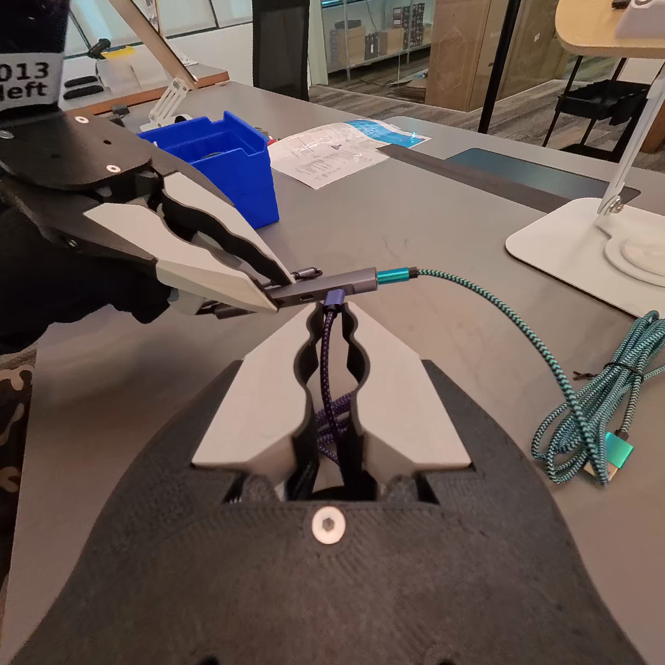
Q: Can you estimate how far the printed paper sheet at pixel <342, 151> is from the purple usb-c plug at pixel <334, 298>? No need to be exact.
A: 54cm
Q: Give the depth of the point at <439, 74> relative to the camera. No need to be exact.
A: 274cm
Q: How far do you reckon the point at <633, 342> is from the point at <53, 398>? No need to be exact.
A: 47cm
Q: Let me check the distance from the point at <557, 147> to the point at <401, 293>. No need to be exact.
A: 266cm
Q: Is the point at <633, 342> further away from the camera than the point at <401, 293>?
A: no
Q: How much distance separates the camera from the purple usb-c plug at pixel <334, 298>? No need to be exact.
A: 15cm
